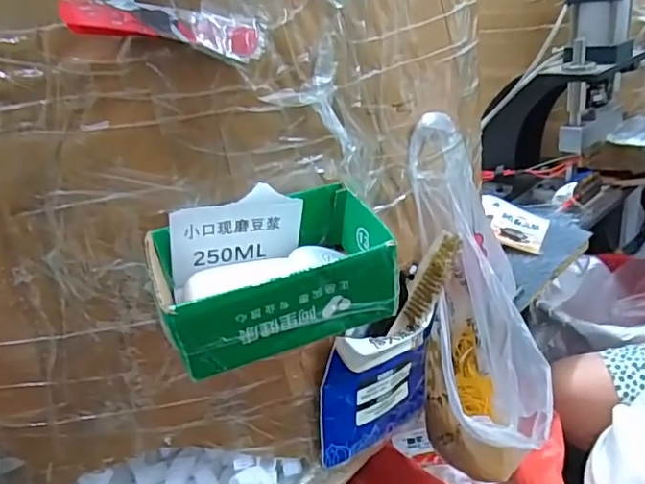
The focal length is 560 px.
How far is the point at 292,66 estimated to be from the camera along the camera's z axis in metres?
0.39

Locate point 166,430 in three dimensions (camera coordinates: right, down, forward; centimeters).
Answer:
(-13.6, 16.4, 48.4)

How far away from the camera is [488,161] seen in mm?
1126

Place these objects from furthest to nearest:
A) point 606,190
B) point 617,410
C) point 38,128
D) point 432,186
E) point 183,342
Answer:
point 606,190, point 617,410, point 432,186, point 38,128, point 183,342

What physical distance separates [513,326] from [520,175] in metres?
0.67

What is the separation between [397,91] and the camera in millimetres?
465

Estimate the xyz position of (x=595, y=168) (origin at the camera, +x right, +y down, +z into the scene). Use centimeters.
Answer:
(56.3, -15.1, 116.2)

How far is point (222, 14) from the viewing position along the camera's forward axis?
1.150ft

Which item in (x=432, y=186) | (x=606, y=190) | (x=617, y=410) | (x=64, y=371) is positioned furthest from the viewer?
(x=606, y=190)

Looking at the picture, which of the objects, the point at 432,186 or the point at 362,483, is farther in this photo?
the point at 362,483

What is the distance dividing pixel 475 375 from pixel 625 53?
68.5 centimetres

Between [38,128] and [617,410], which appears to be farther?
[617,410]

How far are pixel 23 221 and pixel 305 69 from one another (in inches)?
8.91

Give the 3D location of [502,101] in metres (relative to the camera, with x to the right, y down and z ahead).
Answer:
(0.338, -0.264, 1.055)

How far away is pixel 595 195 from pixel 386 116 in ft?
2.66

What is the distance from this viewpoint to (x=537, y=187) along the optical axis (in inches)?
46.80

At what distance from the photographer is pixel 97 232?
0.40m

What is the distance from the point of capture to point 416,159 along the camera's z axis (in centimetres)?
50.0

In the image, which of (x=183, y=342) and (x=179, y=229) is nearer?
(x=183, y=342)

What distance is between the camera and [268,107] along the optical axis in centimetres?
38.9

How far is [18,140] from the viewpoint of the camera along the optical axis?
0.37 meters

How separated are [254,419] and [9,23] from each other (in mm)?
354

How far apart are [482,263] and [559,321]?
67.2 cm
